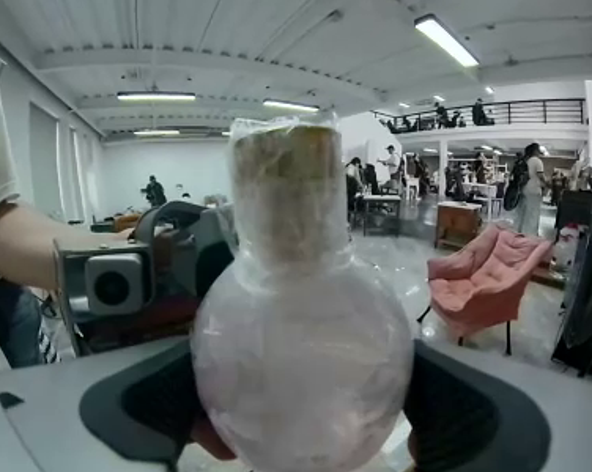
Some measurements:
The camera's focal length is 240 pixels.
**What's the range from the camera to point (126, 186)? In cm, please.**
It's roughly 508.6 centimeters from the lens.

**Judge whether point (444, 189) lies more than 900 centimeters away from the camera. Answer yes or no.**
No.

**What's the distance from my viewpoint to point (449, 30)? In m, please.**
Estimated at 1.518 meters.

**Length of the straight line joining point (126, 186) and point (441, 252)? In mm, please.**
Just about 6931 millimeters.

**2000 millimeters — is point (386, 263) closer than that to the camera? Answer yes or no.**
No.

